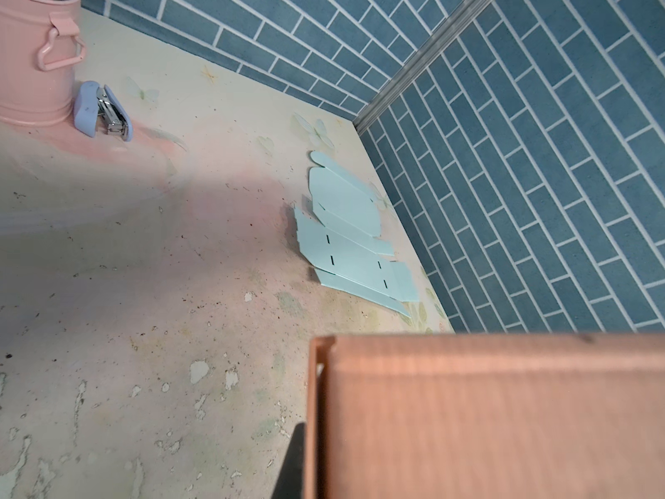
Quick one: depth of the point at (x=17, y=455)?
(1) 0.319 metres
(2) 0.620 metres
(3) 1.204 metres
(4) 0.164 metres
4
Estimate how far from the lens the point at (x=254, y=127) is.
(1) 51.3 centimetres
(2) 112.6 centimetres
1
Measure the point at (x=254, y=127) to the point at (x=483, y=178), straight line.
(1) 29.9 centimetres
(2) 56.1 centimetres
2
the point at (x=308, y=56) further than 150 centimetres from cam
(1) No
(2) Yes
1
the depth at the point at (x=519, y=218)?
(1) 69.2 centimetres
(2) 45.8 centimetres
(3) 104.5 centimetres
1
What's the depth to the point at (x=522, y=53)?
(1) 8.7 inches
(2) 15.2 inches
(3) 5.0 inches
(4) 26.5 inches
4
